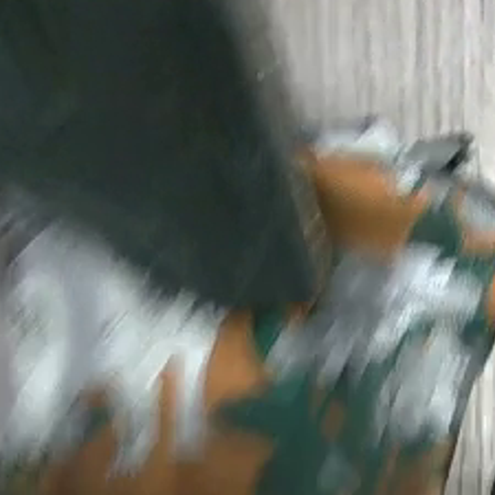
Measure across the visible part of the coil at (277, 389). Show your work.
Real size ≈ 5.7 cm
Edge pixels: (11, 377), (468, 399)
Apparent size = √((468 − 11)² + (399 − 377)²) = 458 px
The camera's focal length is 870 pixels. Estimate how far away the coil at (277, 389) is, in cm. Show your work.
Depth = focal length × real size / apparent size = 870 × 5.7 / 458 = 10.8 cm
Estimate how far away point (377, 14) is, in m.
0.155
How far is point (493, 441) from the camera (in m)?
0.162
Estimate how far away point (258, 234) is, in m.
0.100
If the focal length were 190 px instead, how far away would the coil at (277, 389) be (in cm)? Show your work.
Depth = focal length × real size / apparent size = 190 × 5.7 / 458 = 2.4 cm
